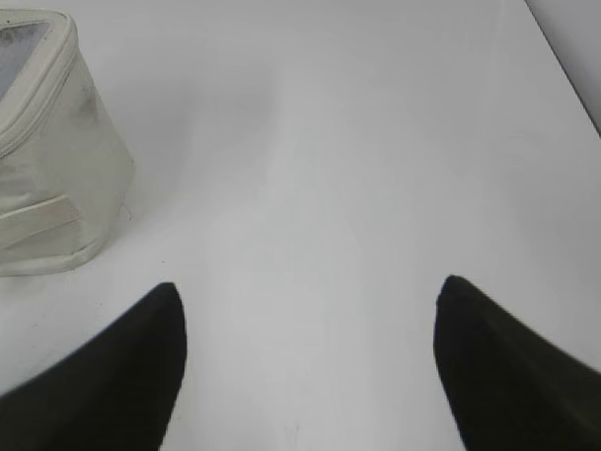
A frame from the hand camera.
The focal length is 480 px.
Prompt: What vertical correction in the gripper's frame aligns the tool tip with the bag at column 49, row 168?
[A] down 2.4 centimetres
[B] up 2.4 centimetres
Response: [A]

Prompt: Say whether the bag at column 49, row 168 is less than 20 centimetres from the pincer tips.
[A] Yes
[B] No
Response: [B]

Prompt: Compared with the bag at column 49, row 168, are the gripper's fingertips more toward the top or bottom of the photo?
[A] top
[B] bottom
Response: [B]

